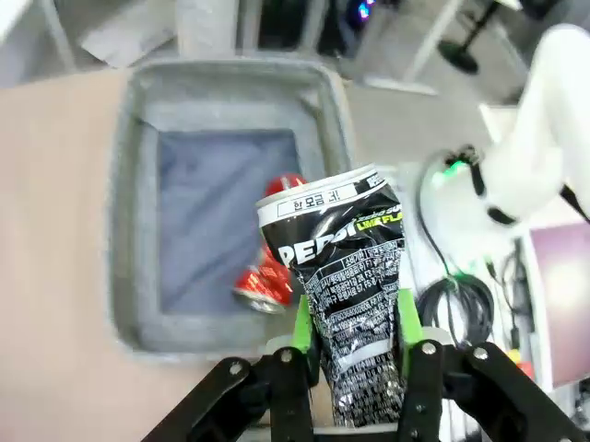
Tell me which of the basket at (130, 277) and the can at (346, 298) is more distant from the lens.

basket

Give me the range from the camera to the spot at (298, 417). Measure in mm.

81

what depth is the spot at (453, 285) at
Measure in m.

0.49

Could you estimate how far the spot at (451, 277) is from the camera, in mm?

496

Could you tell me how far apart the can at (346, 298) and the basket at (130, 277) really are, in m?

0.25

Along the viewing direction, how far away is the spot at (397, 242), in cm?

11

